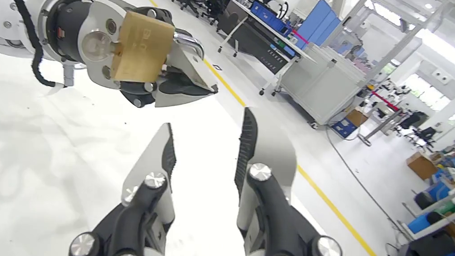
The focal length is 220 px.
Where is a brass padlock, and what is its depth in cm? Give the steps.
Location: (145, 38)
Opposite edges: (135, 81), (150, 17)
Apparent size = √((150 - 135)² + (81 - 17)²) = 66 px
Physical size ≈ 4.9 cm
Distance from the camera = focal length · physical size / apparent size = 220 · 4.9 / 66 = 16.3 cm
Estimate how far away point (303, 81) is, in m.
3.25
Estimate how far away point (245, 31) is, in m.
3.75
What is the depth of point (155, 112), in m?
0.47
